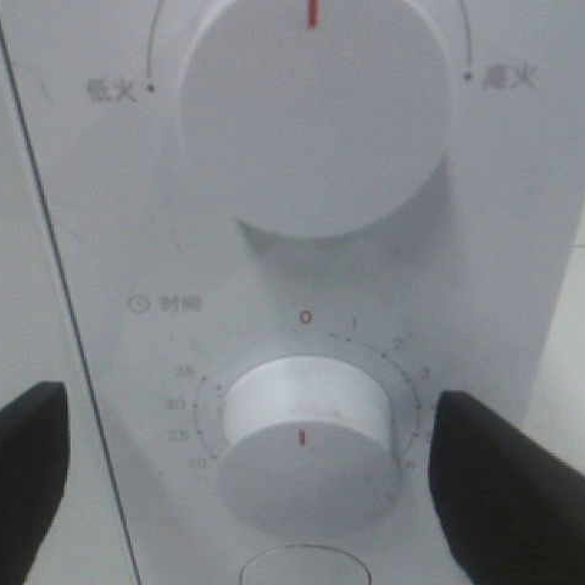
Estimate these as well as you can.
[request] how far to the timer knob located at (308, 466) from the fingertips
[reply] 0.012 m
